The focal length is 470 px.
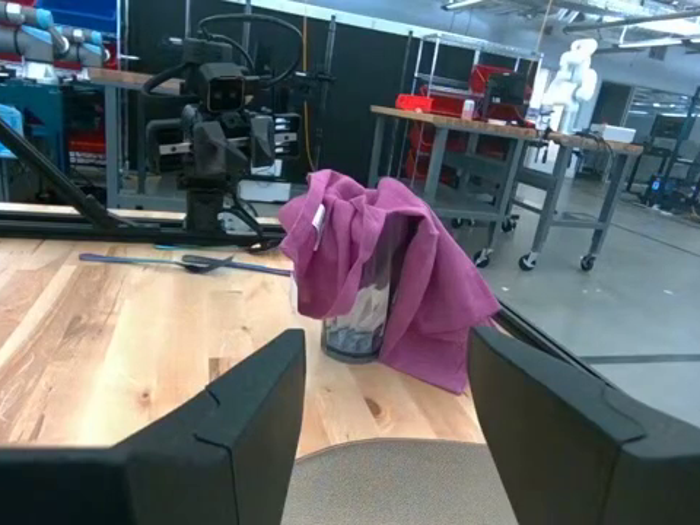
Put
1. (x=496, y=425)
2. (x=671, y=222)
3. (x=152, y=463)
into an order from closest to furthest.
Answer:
(x=152, y=463), (x=496, y=425), (x=671, y=222)

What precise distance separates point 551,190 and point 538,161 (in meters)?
0.325

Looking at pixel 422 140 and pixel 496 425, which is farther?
pixel 422 140

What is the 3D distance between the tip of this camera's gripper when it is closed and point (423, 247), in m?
0.317

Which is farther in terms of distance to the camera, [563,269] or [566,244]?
[566,244]

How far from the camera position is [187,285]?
0.584m

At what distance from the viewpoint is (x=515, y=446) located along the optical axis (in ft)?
0.273

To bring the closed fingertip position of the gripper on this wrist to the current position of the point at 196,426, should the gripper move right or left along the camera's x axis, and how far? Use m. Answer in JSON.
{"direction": "left", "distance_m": 0.028}

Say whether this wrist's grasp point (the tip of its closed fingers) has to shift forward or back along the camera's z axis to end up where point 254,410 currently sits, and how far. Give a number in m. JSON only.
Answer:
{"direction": "back", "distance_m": 0.044}

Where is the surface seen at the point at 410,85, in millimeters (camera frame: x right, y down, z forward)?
(545, -1607, 4289)

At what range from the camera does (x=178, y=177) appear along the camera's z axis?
598mm

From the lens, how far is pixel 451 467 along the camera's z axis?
347mm

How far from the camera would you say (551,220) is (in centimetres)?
348.1

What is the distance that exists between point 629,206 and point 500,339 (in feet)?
22.245

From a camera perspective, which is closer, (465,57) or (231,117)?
(231,117)

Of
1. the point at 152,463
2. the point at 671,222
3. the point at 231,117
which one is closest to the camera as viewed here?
the point at 152,463

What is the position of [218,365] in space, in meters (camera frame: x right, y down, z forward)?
(-0.123, 0.095, 0.433)

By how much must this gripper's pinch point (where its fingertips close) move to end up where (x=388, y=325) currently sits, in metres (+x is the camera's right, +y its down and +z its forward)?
(0.029, 0.042, 0.351)

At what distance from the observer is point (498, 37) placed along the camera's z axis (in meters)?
4.880

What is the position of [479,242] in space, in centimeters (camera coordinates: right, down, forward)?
(102.1, -15.6, 376.6)

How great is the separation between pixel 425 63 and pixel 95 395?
4548mm

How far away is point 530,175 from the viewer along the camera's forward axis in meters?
3.550

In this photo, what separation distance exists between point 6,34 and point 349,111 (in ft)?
7.975

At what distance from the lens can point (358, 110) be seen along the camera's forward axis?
408.0 cm

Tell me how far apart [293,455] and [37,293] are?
53.7 cm

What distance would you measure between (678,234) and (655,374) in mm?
3739

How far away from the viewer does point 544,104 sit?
3174mm
